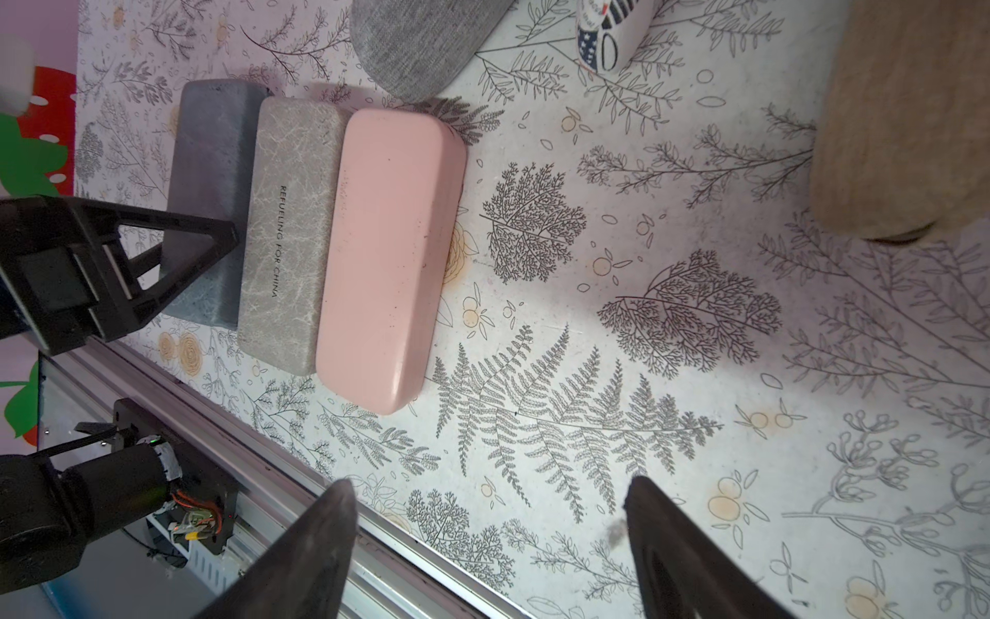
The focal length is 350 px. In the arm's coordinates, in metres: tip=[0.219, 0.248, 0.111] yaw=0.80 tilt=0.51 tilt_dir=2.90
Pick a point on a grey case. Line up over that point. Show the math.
Grey case: pixel (289, 235)
Going straight down, the gripper lands at: (542, 397)
Gap right in the picture ≈ -0.171 m
Gap up in the picture ≈ 0.091 m
Picture right, in the arm's axes = (cos(yaw), sin(yaw)) = (cos(0.80), sin(0.80)) = (0.697, 0.717)
Picture up, in the arm's axes = (-sin(yaw), cos(yaw)) = (-0.717, 0.697)
Move = gap right × picture right + gap up × picture up = -0.171 × (0.697, 0.717) + 0.091 × (-0.717, 0.697) = (-0.184, -0.059) m
Goal = tip + move = (0.219, 0.248) + (-0.184, -0.059) = (0.035, 0.189) m
Distance to move = √((-0.184)² + (-0.059)²) = 0.193 m
Lined up already (within 0.02 m)? 0.193 ≥ 0.02, so no
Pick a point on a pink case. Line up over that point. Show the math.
Pink case: pixel (390, 256)
Going straight down, the gripper lands at: (542, 397)
Gap right in the picture ≈ -0.089 m
Gap up in the picture ≈ 0.075 m
Picture right, in the arm's axes = (cos(yaw), sin(yaw)) = (cos(0.80), sin(0.80)) = (0.697, 0.717)
Picture up, in the arm's axes = (-sin(yaw), cos(yaw)) = (-0.717, 0.697)
Move = gap right × picture right + gap up × picture up = -0.089 × (0.697, 0.717) + 0.075 × (-0.717, 0.697) = (-0.116, -0.012) m
Goal = tip + move = (0.219, 0.248) + (-0.116, -0.012) = (0.103, 0.236) m
Distance to move = √((-0.116)² + (-0.012)²) = 0.117 m
Lined up already (within 0.02 m)? 0.117 ≥ 0.02, so no
